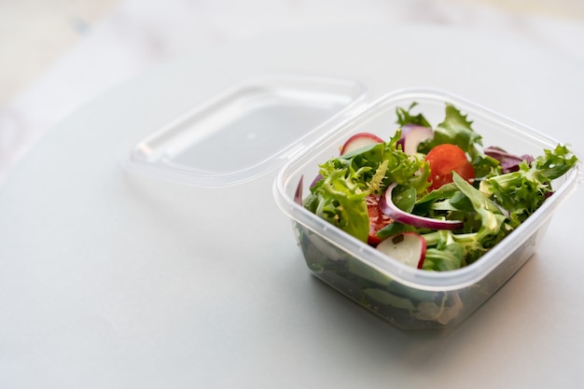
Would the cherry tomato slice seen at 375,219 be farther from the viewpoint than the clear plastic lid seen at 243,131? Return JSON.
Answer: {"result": false}
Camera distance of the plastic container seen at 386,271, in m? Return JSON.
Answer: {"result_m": 0.484}
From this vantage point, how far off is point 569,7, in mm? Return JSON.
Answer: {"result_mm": 837}
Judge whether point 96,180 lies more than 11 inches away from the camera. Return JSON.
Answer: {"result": true}
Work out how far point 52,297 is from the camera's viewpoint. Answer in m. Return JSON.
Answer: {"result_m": 0.558}
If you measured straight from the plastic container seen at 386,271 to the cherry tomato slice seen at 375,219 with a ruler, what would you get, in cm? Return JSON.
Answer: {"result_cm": 5.0}
